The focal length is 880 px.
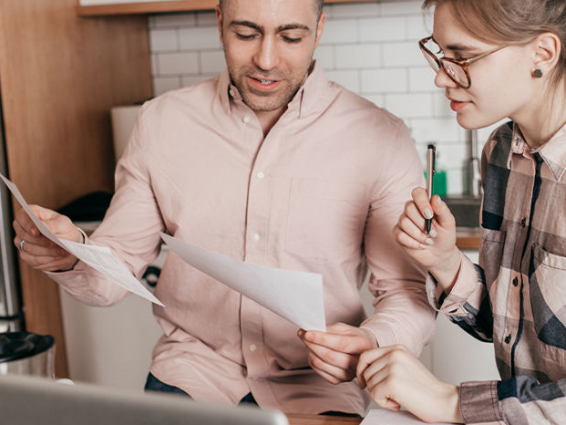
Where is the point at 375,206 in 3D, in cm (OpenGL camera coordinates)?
(20, 1, -187)

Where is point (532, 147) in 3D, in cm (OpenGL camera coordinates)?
(42, 11, -145)

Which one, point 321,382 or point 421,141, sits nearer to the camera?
point 321,382

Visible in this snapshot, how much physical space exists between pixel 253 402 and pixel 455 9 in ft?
3.06

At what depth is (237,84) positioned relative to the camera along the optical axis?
6.09ft

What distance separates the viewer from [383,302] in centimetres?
176

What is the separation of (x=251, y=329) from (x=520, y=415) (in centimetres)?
81

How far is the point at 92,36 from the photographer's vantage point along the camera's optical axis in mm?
3164

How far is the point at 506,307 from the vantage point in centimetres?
146

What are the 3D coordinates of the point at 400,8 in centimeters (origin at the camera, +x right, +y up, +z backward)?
(42, 72, -308)

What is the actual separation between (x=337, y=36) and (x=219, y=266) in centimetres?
200

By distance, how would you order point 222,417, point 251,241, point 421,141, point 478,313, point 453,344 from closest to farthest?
point 222,417, point 478,313, point 251,241, point 453,344, point 421,141

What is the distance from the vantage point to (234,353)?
1888 millimetres

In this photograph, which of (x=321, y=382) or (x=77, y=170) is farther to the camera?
(x=77, y=170)

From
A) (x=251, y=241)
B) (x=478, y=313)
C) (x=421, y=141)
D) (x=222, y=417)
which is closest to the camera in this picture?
(x=222, y=417)

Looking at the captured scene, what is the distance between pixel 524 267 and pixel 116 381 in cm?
188

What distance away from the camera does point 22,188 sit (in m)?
2.88

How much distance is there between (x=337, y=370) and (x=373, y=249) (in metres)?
0.51

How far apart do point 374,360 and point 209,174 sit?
2.51 feet

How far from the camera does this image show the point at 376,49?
3.12m

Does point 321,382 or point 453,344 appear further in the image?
point 453,344

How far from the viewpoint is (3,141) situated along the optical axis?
2.87 metres

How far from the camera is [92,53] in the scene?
316cm
